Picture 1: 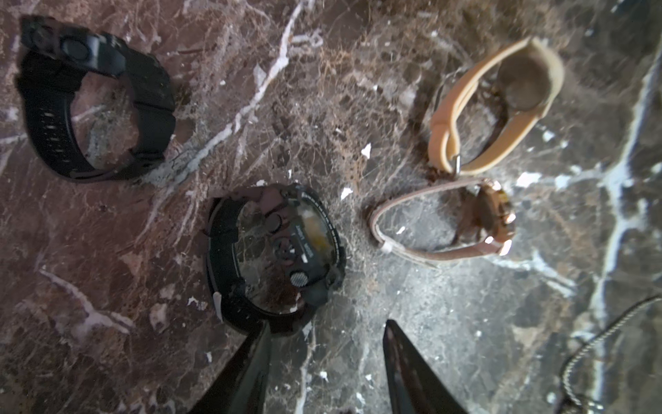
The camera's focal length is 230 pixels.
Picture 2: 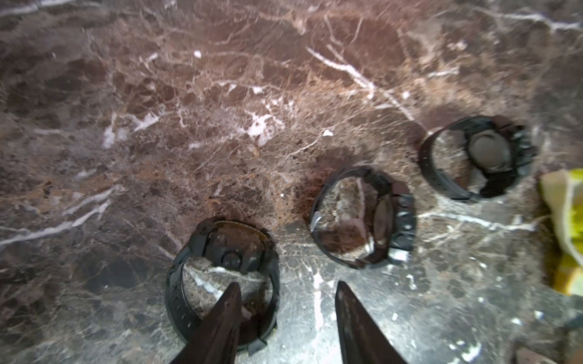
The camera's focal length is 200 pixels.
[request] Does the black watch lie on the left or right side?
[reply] Right
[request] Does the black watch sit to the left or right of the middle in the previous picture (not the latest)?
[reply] Left
